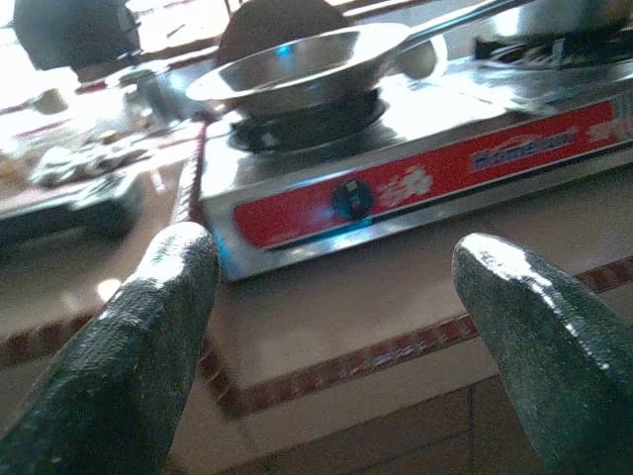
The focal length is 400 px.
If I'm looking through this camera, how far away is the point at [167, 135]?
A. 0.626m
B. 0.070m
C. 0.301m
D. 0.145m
A. 0.626m
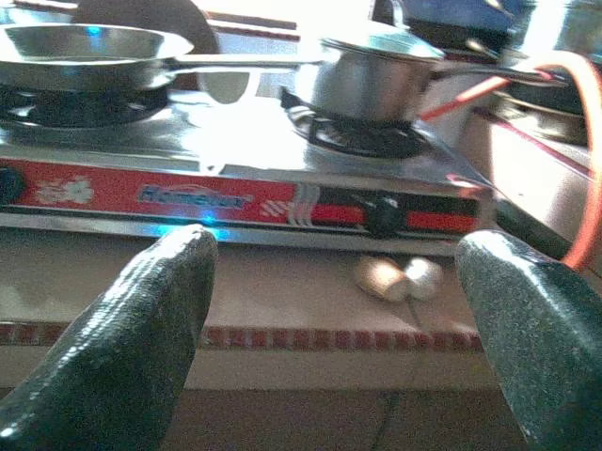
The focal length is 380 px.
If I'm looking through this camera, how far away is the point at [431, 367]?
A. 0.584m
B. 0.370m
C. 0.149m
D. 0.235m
B. 0.370m
